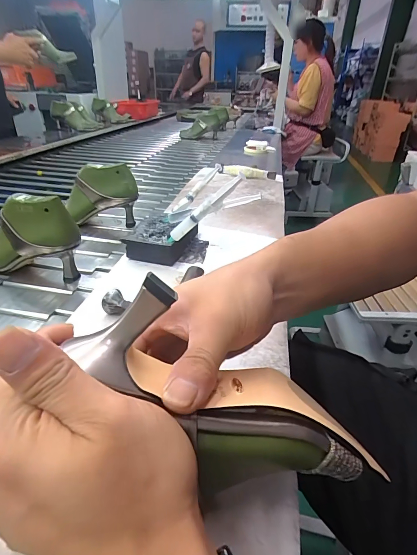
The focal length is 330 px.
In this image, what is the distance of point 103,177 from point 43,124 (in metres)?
1.919

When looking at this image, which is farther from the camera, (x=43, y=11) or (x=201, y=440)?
(x=43, y=11)

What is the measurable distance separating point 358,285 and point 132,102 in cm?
235.3

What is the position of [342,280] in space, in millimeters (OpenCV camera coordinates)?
(117, 3, 285)

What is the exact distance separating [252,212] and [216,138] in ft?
4.368

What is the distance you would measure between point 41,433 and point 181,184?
1000 millimetres

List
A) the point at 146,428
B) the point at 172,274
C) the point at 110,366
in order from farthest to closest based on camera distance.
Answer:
the point at 172,274 → the point at 110,366 → the point at 146,428

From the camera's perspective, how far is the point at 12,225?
1.642ft

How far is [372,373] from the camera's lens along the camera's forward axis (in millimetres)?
479

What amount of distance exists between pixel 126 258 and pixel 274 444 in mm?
379

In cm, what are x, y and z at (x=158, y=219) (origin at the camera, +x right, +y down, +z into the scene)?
(-8.5, -10.0, 56.0)

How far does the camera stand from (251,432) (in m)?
0.182

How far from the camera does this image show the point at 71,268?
53.5 cm

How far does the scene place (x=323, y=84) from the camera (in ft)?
7.138

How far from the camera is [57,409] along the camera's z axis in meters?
0.134

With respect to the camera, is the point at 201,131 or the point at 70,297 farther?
the point at 201,131

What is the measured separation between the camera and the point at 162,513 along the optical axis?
0.430ft

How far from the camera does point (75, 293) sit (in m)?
0.517

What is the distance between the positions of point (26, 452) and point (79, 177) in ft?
2.199

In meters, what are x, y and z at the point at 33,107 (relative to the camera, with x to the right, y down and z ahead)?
(-1.156, -1.123, 2.131)

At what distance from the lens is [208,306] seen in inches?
8.30

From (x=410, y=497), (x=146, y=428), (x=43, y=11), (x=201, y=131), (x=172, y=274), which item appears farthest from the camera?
(x=43, y=11)

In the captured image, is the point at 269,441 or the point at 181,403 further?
the point at 269,441
